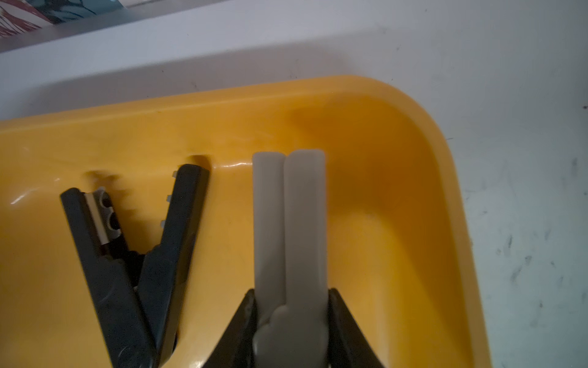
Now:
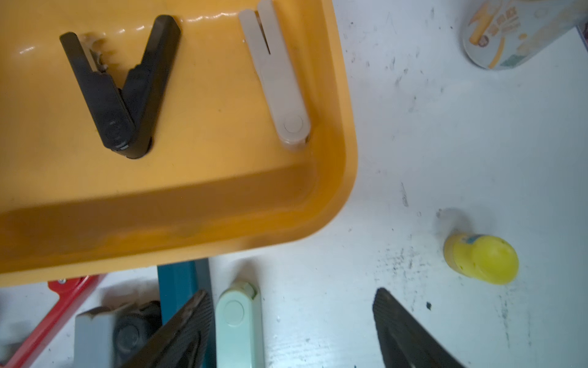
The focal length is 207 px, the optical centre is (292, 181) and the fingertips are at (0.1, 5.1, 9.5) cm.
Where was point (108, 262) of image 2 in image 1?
out of view
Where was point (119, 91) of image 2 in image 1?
[135, 293]
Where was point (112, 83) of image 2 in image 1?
[125, 280]
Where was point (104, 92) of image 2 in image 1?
[115, 297]
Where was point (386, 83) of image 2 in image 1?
[497, 276]
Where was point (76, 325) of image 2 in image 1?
out of view
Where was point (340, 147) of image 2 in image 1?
out of view
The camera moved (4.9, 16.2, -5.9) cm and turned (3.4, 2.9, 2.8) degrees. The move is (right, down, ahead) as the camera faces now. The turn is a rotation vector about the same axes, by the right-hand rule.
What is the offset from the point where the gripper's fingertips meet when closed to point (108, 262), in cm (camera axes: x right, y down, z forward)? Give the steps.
Match in image 1: out of view, so can't triangulate
Depth ≈ 12.5 cm
Right of the camera ≈ -11.2 cm
Down from the camera ≈ 4.5 cm
Offset = (right, down, depth) - fingertips = (-11.2, 4.5, 12.5) - (0.1, 5.1, 9.5) = (-11.3, -0.6, 3.0) cm
Would the fingertips close on that exact spot? no
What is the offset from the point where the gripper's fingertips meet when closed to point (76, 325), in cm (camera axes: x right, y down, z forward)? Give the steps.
Match in image 1: out of view, so can't triangulate
Depth ≈ 16.8 cm
Right of the camera ≈ -17.6 cm
Down from the camera ≈ 10.9 cm
Offset = (right, down, depth) - fingertips = (-17.6, 10.9, 16.8) - (0.1, 5.1, 9.5) = (-17.7, 5.8, 7.3) cm
Would the fingertips close on that exact spot? no
